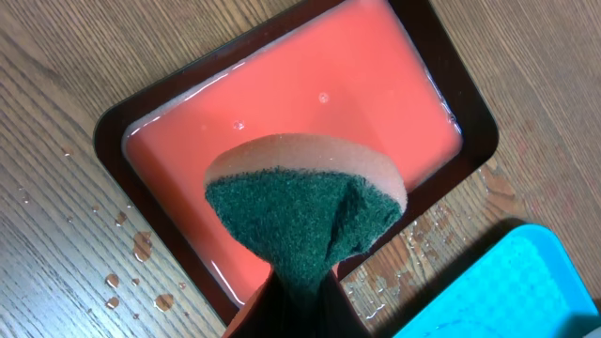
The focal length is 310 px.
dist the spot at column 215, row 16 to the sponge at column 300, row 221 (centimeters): 23
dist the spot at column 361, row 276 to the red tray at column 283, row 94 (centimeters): 17
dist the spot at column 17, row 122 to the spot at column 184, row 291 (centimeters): 17
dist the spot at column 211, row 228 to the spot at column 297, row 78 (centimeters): 14
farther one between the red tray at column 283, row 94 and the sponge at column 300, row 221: red tray
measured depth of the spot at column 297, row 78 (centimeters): 25
